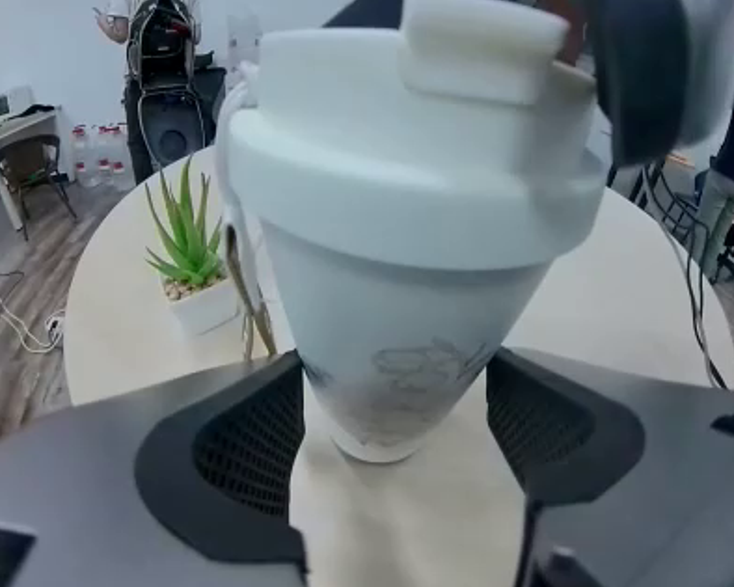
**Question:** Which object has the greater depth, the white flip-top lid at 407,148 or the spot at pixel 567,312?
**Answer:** the spot at pixel 567,312

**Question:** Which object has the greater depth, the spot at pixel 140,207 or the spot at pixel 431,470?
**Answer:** the spot at pixel 140,207

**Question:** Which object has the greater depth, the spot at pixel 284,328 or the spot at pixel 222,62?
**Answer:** the spot at pixel 222,62

